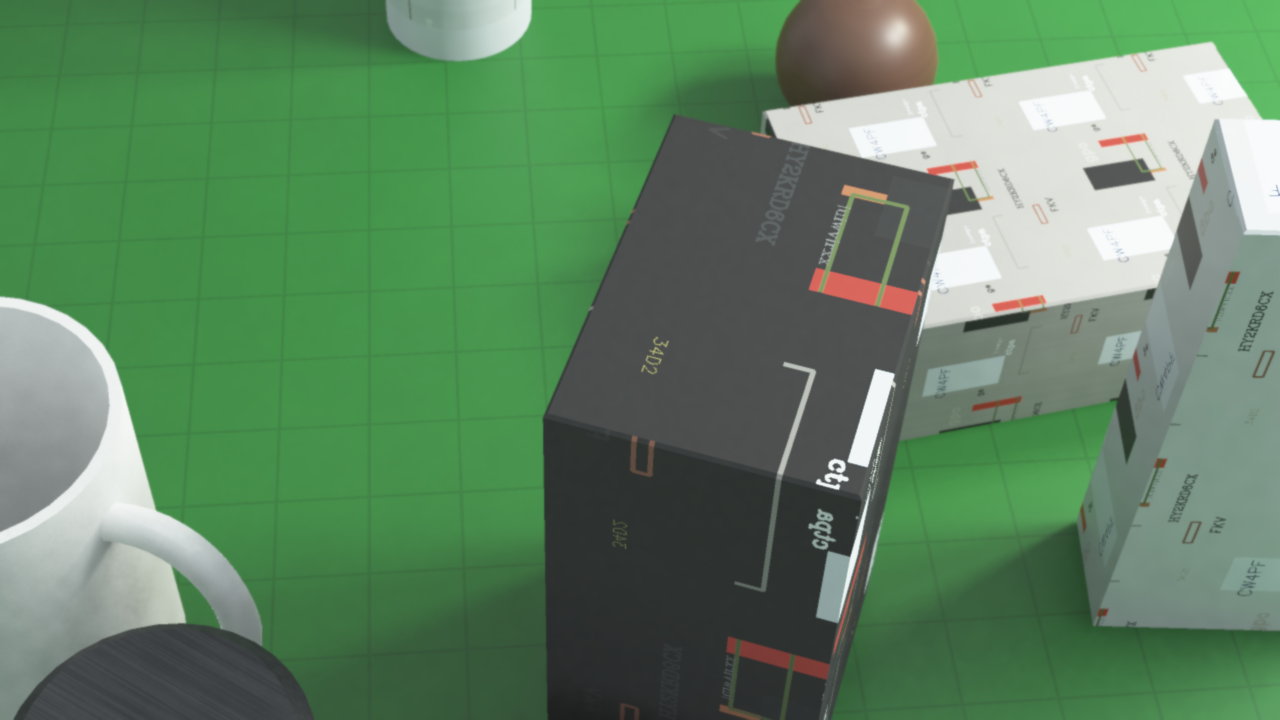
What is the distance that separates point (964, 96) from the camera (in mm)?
641

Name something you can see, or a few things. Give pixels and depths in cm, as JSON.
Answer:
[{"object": "ball", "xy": [854, 50], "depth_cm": 66.4}]

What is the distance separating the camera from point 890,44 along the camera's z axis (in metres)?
0.665

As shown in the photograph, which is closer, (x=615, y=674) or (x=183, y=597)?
(x=615, y=674)

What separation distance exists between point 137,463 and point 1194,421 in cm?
26.9

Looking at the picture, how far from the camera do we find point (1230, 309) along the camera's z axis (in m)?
0.470

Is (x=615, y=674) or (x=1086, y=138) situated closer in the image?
(x=615, y=674)

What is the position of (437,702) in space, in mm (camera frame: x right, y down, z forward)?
(-57, 97, 557)

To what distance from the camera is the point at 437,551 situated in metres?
0.589

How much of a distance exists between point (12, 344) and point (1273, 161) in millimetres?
320

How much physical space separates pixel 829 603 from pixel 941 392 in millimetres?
192

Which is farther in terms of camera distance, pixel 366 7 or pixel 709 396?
pixel 366 7

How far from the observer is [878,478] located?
1.484ft

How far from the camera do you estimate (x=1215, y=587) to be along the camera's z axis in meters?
0.562

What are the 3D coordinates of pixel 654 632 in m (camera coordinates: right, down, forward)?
(0.003, 0.063, 0.455)

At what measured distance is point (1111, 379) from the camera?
0.623 metres

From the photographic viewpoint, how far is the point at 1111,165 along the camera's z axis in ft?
2.043

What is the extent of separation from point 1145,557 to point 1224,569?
24mm
